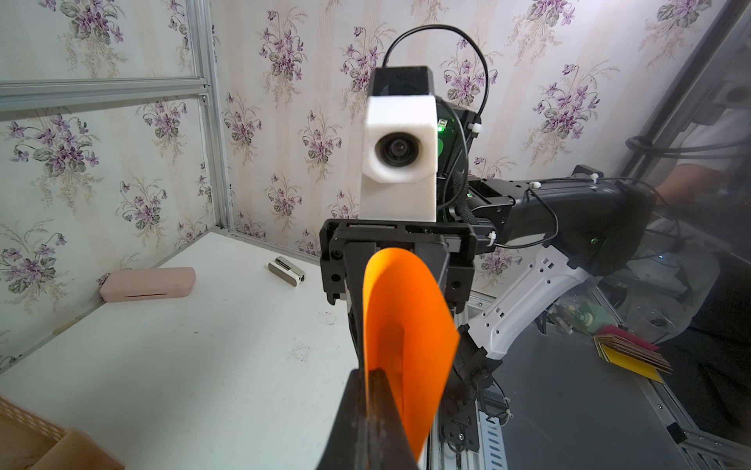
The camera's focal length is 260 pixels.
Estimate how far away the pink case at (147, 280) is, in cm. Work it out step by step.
True size ≈ 6.9 cm
Edge pixels: (147, 269), (148, 299)
Size in pixels = √((148 - 147)² + (299 - 269)²) = 30 px
Depth = focal length × true size / size in pixels = 260 × 6.9 / 30 = 59.8 cm
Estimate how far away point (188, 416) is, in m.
0.426
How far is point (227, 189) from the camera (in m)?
0.856
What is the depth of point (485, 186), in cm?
29.0
